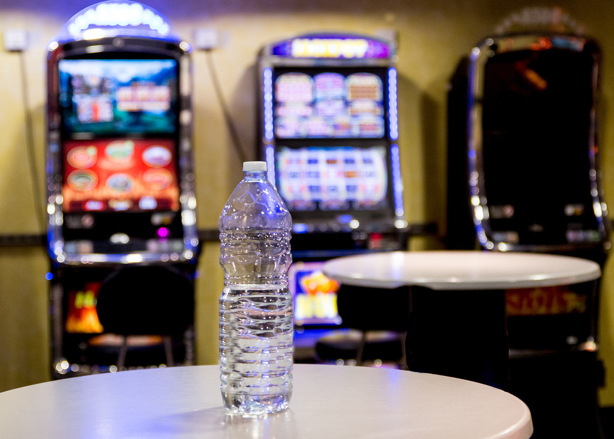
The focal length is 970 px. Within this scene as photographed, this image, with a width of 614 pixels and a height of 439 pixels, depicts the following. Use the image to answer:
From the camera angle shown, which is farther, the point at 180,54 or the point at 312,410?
the point at 180,54

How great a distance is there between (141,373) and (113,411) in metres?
0.42

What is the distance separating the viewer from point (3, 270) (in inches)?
213

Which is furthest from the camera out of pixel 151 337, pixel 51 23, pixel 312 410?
pixel 51 23

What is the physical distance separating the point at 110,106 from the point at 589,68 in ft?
8.43

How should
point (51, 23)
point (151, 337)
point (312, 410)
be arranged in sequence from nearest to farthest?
point (312, 410) → point (151, 337) → point (51, 23)

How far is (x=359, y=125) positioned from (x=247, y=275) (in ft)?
9.68

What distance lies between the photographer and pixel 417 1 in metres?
5.91

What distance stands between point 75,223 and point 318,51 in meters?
1.56

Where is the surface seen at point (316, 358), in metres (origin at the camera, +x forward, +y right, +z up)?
(4.75, 0.05, -0.69)

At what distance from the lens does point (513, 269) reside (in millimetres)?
3363

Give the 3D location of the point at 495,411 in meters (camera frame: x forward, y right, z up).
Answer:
(1.67, 0.32, -0.33)

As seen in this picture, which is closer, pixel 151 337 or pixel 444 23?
pixel 151 337

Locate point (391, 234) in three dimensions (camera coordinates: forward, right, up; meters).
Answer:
(5.07, 0.44, -0.08)

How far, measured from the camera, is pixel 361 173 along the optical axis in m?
5.21

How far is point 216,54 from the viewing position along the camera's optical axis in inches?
223

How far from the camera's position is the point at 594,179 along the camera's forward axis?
5.28 meters

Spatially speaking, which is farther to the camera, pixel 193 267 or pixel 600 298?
pixel 600 298

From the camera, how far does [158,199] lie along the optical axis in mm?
4869

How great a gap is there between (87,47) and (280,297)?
3.12 meters

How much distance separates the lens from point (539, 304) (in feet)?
16.8

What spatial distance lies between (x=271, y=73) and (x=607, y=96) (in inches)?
88.4

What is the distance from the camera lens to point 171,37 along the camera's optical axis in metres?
4.80
